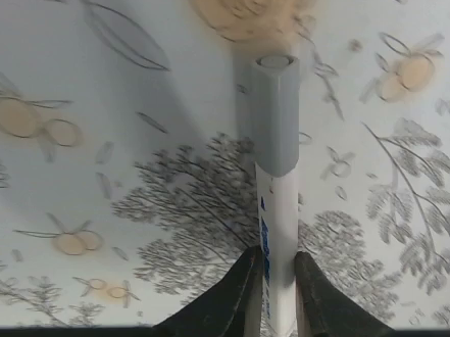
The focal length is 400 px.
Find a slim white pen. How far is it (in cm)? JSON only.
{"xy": [275, 76], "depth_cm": 9.8}
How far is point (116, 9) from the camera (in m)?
0.088
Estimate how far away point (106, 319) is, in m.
0.164
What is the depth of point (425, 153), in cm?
13.3
